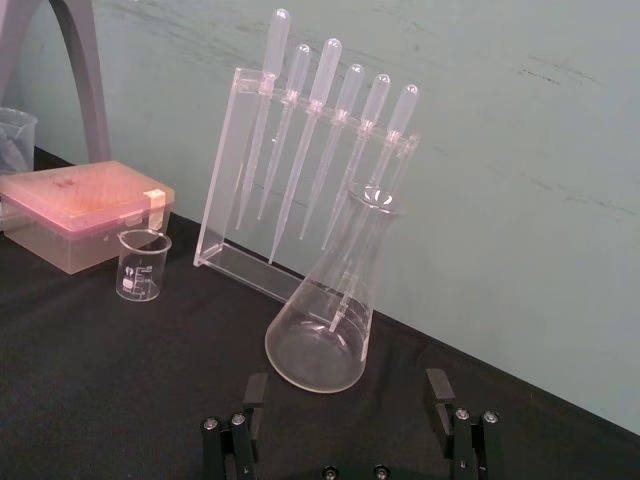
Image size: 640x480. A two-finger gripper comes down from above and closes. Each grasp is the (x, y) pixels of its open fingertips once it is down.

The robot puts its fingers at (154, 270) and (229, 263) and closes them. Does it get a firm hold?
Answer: No

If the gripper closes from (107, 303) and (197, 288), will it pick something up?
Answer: No

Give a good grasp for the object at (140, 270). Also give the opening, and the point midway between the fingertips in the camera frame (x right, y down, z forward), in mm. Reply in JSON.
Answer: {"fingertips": [[100, 266], [179, 273]], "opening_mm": 61, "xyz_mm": [-152, 20, 327]}

